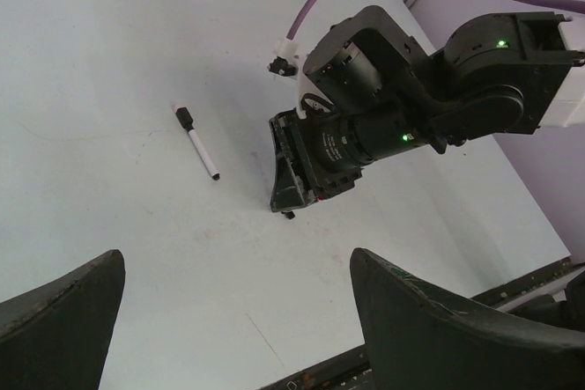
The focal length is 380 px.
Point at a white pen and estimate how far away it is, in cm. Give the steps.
Location: (180, 110)
Edges: (177, 104), (219, 178)
Size in the image = sqrt((219 - 177)**2 + (178 - 104)**2) = 85 px
Real size ~ 11.0 cm
Depth = focal length * real size / size in the image = 380 * 11.0 / 85 = 49.2 cm
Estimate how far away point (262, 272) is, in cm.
43.0
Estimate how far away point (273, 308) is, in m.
0.415
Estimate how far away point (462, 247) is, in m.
0.592
